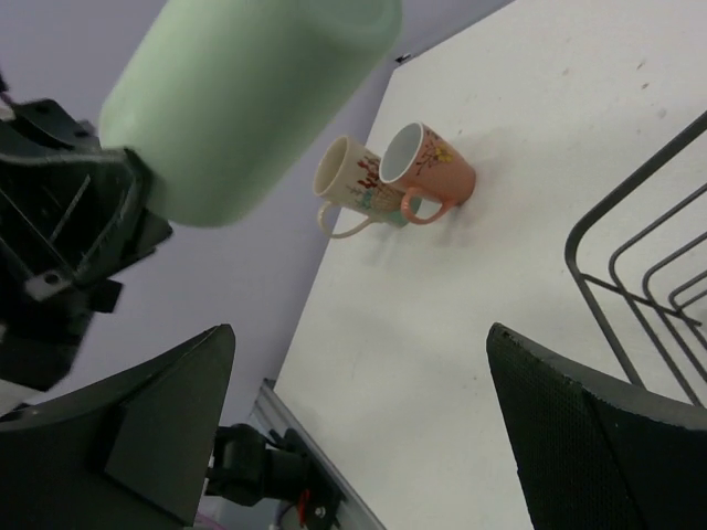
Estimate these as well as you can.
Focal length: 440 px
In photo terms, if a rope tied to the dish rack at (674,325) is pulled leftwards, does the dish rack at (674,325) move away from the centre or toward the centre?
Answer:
toward the centre
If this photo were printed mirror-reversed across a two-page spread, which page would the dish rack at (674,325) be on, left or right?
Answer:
left
